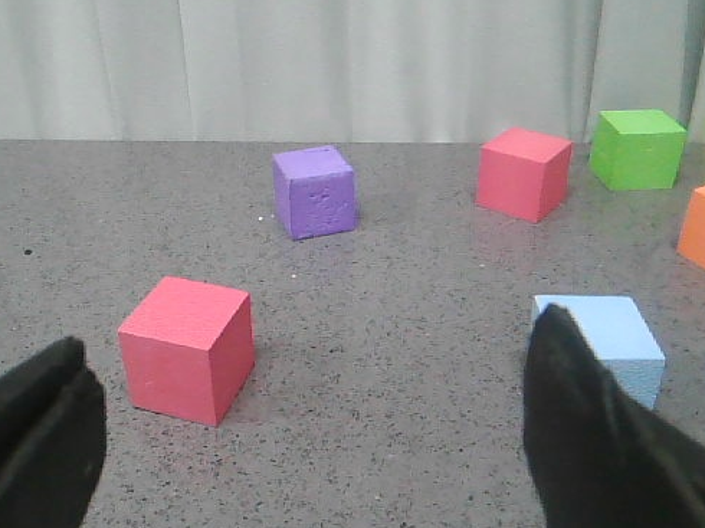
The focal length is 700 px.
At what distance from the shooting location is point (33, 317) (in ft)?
1.717

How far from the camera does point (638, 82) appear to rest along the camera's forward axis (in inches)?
29.42

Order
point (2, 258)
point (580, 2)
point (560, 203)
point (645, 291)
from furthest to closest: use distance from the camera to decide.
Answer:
point (580, 2), point (560, 203), point (2, 258), point (645, 291)

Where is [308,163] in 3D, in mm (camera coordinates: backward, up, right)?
(-608, 88, -38)

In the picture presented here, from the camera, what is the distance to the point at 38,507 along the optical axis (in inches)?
3.41

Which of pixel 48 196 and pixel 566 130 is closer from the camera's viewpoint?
pixel 48 196

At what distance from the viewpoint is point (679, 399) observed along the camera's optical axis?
452 mm

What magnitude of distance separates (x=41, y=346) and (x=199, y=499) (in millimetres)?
187

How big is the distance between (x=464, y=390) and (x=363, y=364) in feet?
0.224

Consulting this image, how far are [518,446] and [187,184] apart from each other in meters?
0.434

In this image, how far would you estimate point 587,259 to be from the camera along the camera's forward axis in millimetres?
588

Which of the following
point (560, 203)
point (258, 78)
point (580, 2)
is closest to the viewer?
point (560, 203)

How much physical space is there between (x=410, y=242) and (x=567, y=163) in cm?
16.6

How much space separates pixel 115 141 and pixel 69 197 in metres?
0.140

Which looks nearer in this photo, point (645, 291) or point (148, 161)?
point (645, 291)

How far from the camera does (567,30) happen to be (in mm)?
730

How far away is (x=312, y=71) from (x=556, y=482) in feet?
2.312

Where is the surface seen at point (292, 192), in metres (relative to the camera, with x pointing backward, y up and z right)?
(-0.588, 0.060, -0.050)

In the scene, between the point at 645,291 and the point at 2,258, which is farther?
the point at 2,258

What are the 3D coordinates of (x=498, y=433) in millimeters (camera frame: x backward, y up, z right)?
(-428, -101, 86)

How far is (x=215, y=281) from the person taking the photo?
0.561m

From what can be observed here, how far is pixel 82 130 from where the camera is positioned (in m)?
0.805

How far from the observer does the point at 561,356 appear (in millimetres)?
101
